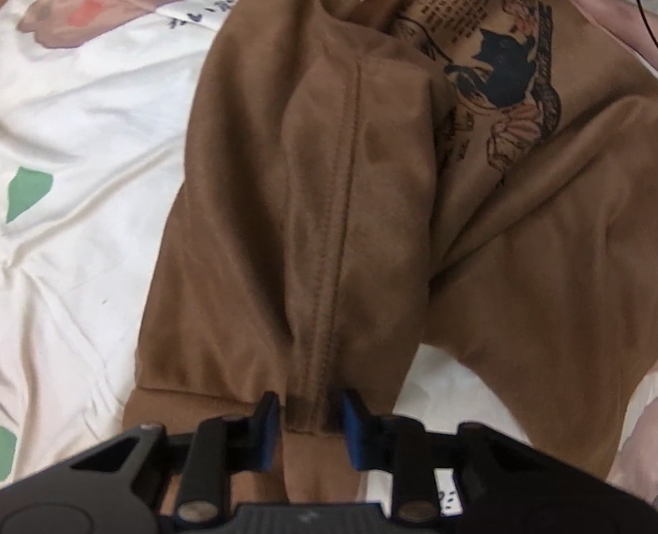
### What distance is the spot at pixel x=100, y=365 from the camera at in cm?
Looks like 19.1 centimeters.

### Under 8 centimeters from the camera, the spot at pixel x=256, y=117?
nope

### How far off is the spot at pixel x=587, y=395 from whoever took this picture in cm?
The spot at pixel x=587, y=395 sits about 15.4 centimeters away.

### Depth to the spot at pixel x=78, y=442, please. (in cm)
It's 18.2 centimeters away.

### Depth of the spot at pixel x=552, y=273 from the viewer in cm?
That's 16.8 centimeters.

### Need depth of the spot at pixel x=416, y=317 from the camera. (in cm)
Maybe 13.9 centimeters.

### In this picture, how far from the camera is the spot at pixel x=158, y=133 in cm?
About 20.7 centimeters.

